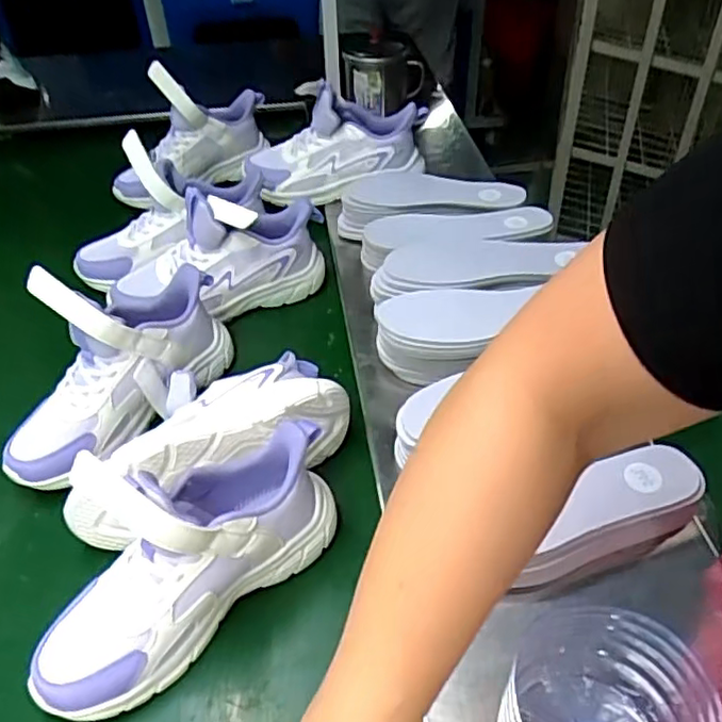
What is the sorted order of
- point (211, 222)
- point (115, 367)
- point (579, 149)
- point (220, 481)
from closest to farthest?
point (220, 481) → point (115, 367) → point (211, 222) → point (579, 149)

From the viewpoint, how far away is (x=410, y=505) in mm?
279

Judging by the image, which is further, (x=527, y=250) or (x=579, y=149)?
(x=579, y=149)

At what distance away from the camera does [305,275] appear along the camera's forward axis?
0.74 m

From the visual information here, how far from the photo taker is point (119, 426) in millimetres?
601

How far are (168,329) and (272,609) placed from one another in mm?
265

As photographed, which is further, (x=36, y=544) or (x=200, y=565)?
(x=36, y=544)

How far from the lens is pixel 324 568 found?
52.3 cm

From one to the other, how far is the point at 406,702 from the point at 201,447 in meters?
0.29

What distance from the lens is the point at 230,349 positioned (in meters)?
0.68

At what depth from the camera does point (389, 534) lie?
0.28 metres

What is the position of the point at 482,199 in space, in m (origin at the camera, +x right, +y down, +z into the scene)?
(0.142, -0.187, 0.777)

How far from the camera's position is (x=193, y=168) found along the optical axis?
3.010 feet

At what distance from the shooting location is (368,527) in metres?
0.56

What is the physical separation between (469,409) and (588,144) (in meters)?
1.50

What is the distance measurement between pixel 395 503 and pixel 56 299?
1.247 ft

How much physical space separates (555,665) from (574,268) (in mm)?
283

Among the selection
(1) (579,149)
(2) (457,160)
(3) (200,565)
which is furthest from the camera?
(1) (579,149)

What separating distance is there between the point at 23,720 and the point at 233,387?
0.28 meters

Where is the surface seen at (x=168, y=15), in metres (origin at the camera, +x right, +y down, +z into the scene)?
(-0.542, -0.975, 1.887)

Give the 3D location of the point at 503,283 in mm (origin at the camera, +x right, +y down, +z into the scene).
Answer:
(137, -74, 643)

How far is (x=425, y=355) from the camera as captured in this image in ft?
1.93

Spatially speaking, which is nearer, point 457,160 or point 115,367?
point 115,367
